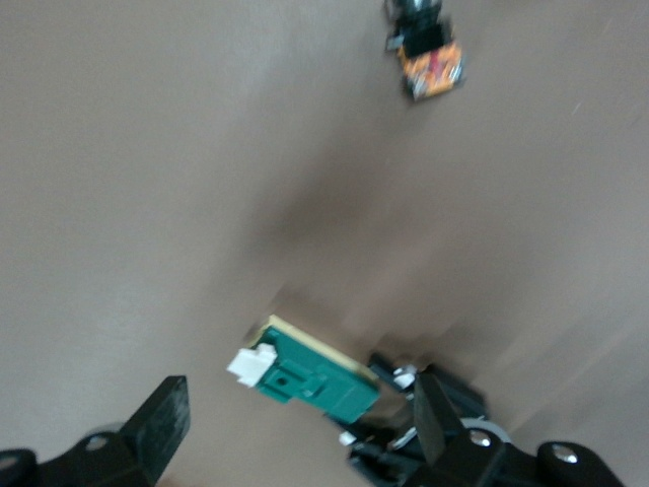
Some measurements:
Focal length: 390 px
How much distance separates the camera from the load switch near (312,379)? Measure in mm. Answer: It's 333mm away.
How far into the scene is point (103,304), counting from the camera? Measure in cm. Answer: Close to 34.1cm.
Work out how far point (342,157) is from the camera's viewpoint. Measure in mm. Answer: Maybe 298mm.
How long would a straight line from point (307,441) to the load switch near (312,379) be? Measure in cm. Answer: About 11.8cm apart.
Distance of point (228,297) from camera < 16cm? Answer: No.
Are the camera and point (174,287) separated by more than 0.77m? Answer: No.
